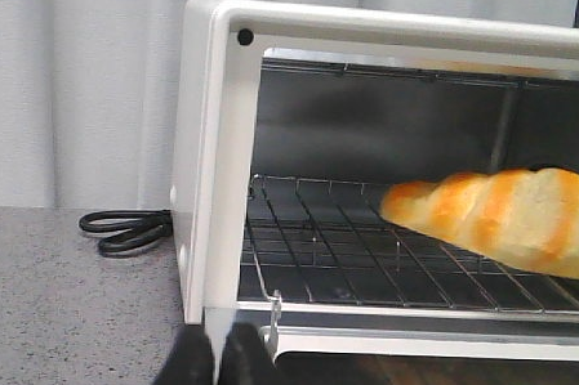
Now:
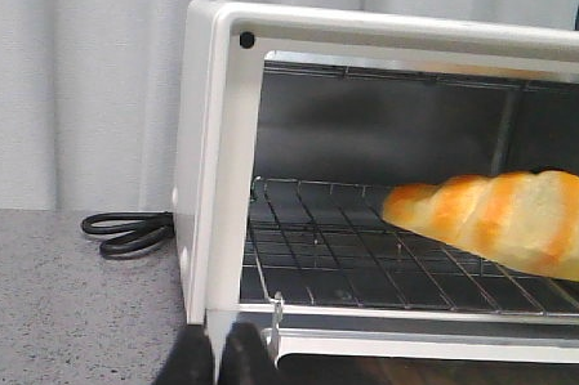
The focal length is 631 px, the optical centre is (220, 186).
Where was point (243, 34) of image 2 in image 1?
[241, 31]
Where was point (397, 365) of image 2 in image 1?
[396, 362]
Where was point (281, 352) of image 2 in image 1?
[279, 350]
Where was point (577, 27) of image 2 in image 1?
[576, 24]
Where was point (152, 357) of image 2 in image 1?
[150, 355]
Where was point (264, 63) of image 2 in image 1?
[263, 60]
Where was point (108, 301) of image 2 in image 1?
[107, 300]
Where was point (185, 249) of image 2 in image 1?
[183, 247]
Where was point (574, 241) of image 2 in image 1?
[573, 239]
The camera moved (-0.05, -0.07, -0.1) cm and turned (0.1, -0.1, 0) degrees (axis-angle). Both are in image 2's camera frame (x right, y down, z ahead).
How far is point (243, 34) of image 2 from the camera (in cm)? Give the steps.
Same point in image 1: (241, 31)
Lens distortion: small
With the camera's turn undone = (241, 31) rotated by (-0.1, 0.1, 0) degrees = (242, 32)
Parallax in y = 32 − 34 = -2 px, too small to triangulate
Estimated depth ≈ 30.9 cm
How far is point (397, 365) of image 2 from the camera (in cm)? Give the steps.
Same point in image 1: (396, 362)
Lens distortion: small
With the camera's turn undone = (396, 362) rotated by (-0.1, 0.1, 0) degrees = (397, 363)
Parallax in y = 363 − 365 = -2 px, too small to triangulate
Estimated depth ≈ 40.2 cm
